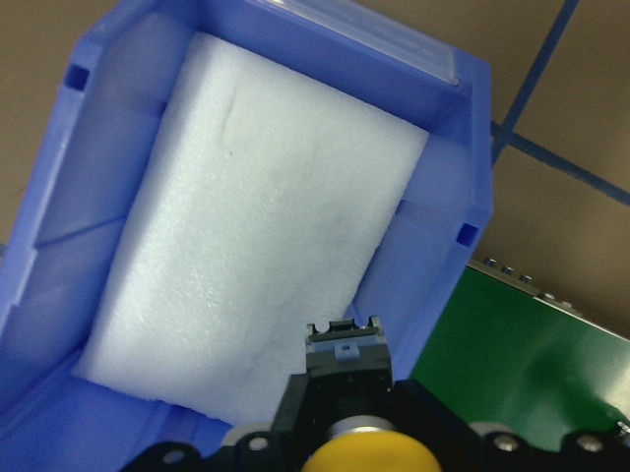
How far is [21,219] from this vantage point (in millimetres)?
204

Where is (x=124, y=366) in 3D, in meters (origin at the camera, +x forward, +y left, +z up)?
(0.312, 0.134, -0.090)

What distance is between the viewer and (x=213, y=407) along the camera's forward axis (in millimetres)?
324

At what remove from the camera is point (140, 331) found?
310 millimetres

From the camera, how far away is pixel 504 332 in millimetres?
324

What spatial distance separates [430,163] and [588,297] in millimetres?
213

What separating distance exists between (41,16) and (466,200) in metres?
0.31

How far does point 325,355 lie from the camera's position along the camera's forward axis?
154mm

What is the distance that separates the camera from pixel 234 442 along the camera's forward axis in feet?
0.37

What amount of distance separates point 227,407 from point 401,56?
261 millimetres

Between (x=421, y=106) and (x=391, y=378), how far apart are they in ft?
0.63

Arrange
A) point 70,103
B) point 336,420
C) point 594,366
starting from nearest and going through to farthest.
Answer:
1. point 336,420
2. point 70,103
3. point 594,366

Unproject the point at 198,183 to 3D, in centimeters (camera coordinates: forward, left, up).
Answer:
(29.7, 7.9, 3.4)

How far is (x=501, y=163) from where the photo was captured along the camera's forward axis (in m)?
0.35

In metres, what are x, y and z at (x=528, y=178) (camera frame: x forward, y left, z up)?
(0.359, -0.165, 0.045)

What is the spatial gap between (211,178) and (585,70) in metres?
0.29

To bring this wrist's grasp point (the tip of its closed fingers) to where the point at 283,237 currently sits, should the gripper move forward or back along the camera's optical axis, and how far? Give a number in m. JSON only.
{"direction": "forward", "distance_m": 0.148}

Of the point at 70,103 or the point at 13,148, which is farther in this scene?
the point at 13,148

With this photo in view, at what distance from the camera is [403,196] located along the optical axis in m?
0.30

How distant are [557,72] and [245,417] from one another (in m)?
0.34

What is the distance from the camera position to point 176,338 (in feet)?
1.03

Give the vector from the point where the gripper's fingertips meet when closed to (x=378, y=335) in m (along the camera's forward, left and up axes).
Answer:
(0.004, -0.010, 0.022)

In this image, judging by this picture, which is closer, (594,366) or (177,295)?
(177,295)

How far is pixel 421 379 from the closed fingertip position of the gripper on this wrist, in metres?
0.18

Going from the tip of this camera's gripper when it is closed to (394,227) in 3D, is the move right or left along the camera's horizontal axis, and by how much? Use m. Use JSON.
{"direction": "right", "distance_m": 0.037}

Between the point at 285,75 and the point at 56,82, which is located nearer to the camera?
the point at 285,75

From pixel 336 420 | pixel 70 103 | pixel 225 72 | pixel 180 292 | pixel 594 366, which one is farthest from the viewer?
pixel 594 366
